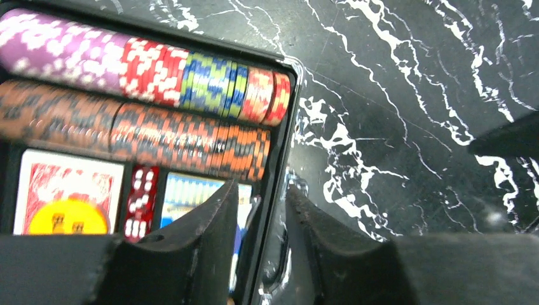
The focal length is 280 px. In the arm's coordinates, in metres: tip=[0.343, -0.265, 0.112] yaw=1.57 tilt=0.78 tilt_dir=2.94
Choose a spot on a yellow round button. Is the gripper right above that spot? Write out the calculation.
Yellow round button: at (70, 216)
Where the gripper would land: (247, 171)
Offset right in the picture ≈ -0.122 m
Offset up in the picture ≈ -0.030 m
Picture right, in the arm's axes = (cos(yaw), sin(yaw)) = (cos(1.57), sin(1.57)) = (0.001, 1.000)
Picture up, in the arm's axes = (-sin(yaw), cos(yaw)) = (-1.000, 0.001)
Move = offset right × picture right + offset up × picture up = -0.122 × (0.001, 1.000) + (-0.030) × (-1.000, 0.001) = (0.030, -0.122) m
New position = tip + move = (0.343, -0.265) + (0.030, -0.122) = (0.373, -0.387) m
Length of the move = √(0.030² + (-0.122)²) = 0.126 m
Lined up (within 0.02 m)? 0.126 ≥ 0.02, so no
